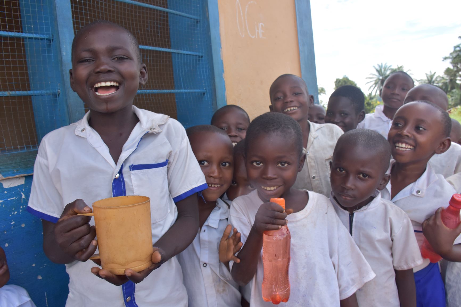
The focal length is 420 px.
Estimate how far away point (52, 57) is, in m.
1.189
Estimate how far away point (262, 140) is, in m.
0.958
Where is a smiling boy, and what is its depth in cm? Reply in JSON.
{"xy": [312, 132], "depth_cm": 135.1}
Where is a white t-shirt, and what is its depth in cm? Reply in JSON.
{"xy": [309, 253], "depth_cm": 91.4}
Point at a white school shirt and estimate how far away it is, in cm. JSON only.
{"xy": [381, 247], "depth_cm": 99.0}
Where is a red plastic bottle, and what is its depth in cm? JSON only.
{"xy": [276, 262], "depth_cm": 87.1}
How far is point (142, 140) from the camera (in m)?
0.888
